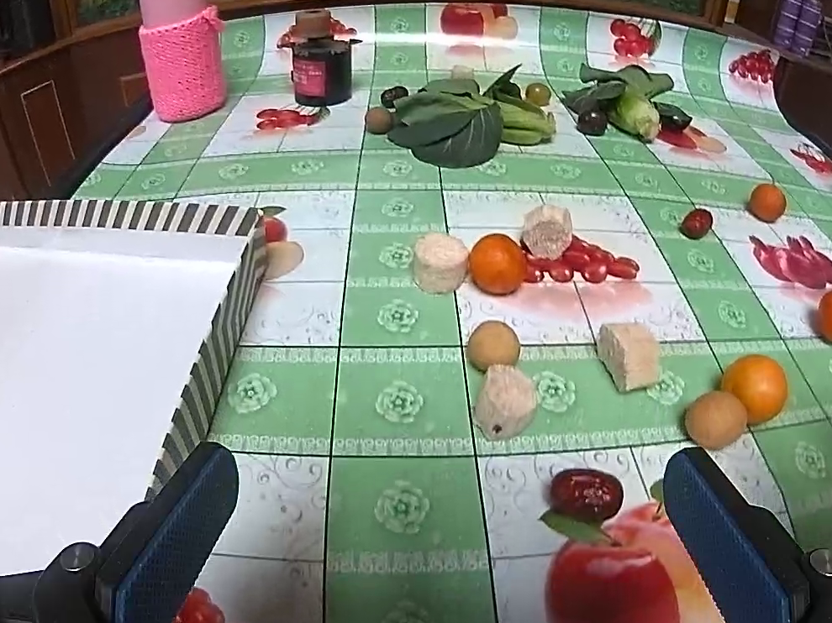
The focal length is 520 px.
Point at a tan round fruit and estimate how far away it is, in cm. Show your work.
Pixel: (495, 344)
Opposite edges: (465, 349), (518, 339)
Span in the image = √((518 - 465)² + (349 - 339)²) = 54 px
True span ≈ 2.4 cm
Depth = focal length · true span / span in the image = 520 · 2.4 / 54 = 23.1 cm
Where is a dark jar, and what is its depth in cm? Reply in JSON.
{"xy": [322, 60], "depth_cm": 42.4}
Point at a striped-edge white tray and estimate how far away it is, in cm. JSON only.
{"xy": [238, 219], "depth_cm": 26.2}
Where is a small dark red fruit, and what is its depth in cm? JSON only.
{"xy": [579, 492], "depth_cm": 17.6}
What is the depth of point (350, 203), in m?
0.332
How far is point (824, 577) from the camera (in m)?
0.058
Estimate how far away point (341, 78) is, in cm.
44.6
